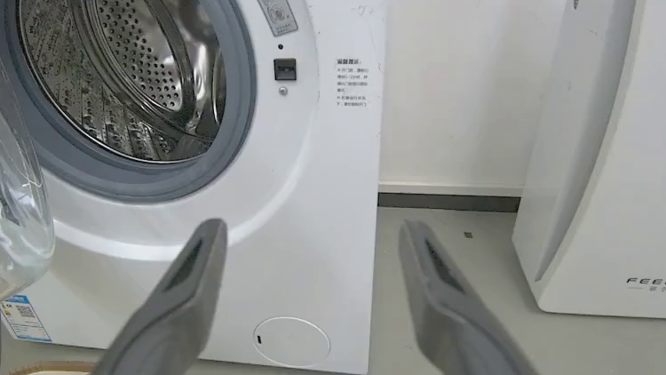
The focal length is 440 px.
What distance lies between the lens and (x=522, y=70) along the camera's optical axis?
0.896m

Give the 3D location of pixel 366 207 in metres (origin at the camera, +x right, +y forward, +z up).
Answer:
(0.037, 0.495, -0.022)

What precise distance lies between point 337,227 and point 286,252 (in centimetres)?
7.7

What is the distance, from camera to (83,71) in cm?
76.0

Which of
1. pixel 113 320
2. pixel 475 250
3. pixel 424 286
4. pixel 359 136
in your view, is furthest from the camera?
pixel 475 250

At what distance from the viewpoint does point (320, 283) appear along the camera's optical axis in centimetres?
56.2

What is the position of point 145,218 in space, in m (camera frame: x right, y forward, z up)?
(-0.245, 0.556, -0.039)

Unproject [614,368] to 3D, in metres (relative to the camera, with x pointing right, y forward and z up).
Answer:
(0.443, 0.696, -0.285)

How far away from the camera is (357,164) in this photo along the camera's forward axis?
1.539 feet

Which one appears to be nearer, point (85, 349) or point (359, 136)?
point (359, 136)

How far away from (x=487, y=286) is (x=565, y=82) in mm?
391

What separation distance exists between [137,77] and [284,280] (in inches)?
21.46

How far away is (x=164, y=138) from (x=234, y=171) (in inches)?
16.16

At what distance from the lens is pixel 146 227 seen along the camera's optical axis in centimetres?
56.3

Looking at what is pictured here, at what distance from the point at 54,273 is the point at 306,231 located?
382mm

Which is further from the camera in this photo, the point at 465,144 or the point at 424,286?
the point at 465,144

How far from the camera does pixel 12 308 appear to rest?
65.4cm

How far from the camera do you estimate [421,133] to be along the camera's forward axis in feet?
3.222

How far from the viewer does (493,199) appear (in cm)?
104.8

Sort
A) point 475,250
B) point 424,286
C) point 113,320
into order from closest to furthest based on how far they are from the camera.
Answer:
1. point 424,286
2. point 113,320
3. point 475,250

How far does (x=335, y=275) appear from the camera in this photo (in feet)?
1.814

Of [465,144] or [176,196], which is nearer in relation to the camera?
[176,196]

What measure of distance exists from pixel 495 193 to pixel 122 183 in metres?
0.812
